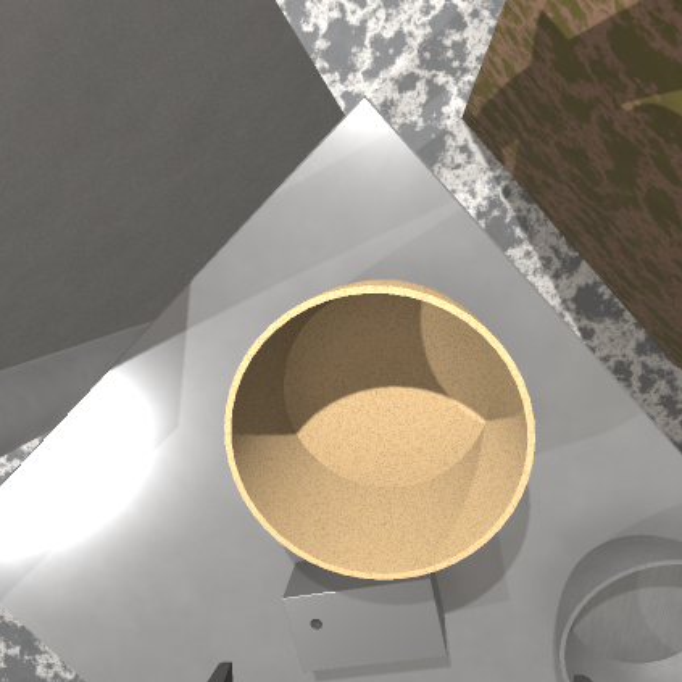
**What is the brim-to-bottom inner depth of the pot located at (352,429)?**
about 13.4 cm

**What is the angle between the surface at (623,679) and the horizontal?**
about 69°

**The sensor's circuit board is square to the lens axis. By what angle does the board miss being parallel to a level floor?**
about 13°

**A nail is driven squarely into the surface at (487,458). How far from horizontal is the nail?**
about 4°

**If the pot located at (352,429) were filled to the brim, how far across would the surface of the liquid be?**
about 20.5 cm

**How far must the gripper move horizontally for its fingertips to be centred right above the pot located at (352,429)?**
about 3.0 cm

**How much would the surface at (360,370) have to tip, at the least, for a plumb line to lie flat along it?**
about 90°

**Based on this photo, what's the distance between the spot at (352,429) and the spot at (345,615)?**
about 16.9 cm

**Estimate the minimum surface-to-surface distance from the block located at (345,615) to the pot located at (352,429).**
about 5.5 cm

